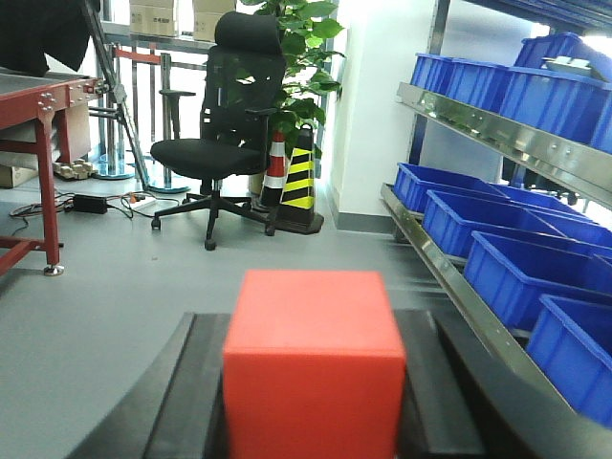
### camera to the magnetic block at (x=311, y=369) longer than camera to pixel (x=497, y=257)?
no

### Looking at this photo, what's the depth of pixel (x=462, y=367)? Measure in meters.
~0.091 meters

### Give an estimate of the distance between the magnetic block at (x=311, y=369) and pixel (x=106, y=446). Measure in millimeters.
~33 millimeters

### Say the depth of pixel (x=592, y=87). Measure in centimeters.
~122.2 centimeters

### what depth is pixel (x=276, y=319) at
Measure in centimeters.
~8.9 centimeters

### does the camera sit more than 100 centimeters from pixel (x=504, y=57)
yes

